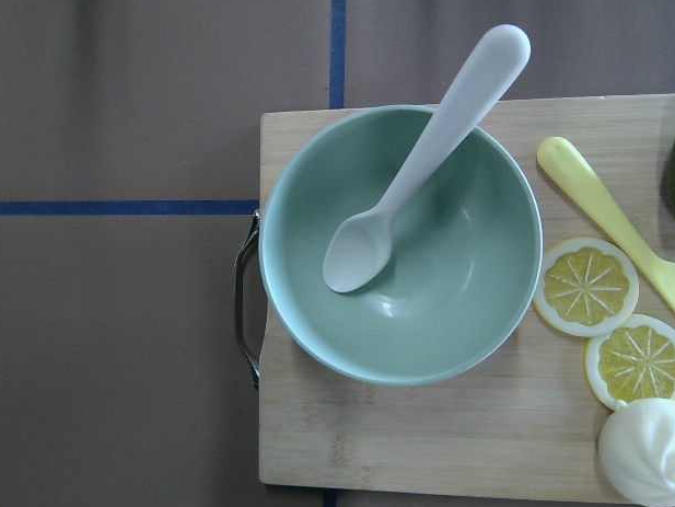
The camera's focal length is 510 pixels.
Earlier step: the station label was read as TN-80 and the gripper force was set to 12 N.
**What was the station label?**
TN-80

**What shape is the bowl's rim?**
The bowl's rim is round.

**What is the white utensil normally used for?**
It is normally used for scooping, stirring or eating food.

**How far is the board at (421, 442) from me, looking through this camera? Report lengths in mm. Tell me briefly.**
About 312 mm from the camera.

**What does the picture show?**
A pale green bowl with a white spoon in it sits on a wooden board, next to lemon slices, a yellow utensil and a white swirled object.

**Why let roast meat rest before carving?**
Resting helps the meat keep its juices when it is cut.

